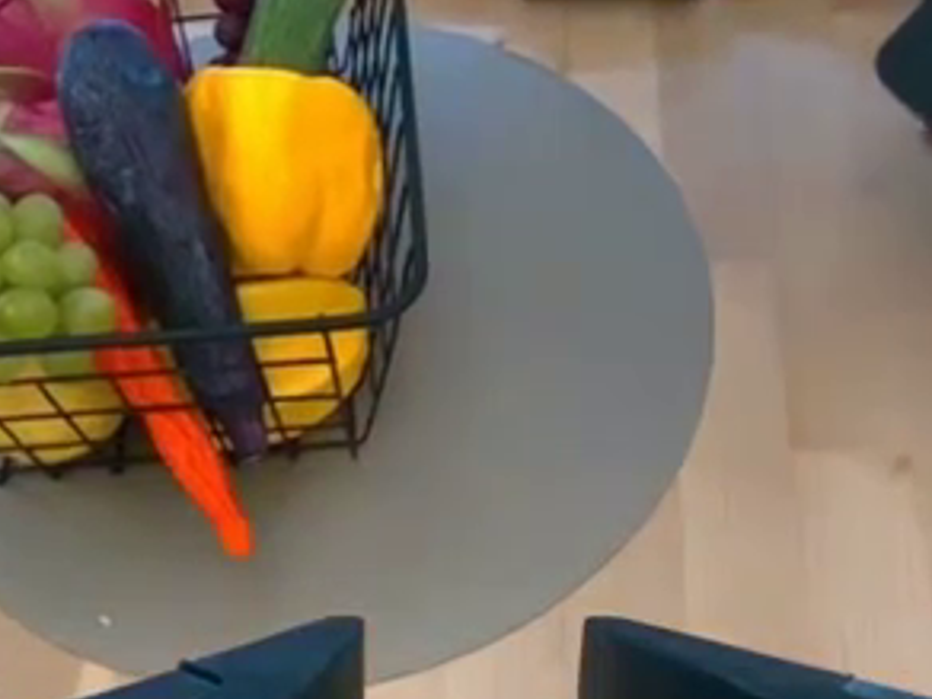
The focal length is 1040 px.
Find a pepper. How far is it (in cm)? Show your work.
Location: (288, 132)
Edge pixels: (284, 71), (284, 272)
Span in pixels = 272 - 71 = 201 px
Actual span ~ 7.3 cm
Depth = focal length * actual span / span in pixels = 1040 * 7.3 / 201 = 37.8 cm
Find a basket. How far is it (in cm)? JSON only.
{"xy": [52, 426], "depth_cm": 41.3}
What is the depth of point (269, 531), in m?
0.434
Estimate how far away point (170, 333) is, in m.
0.347
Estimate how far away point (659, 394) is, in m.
0.457
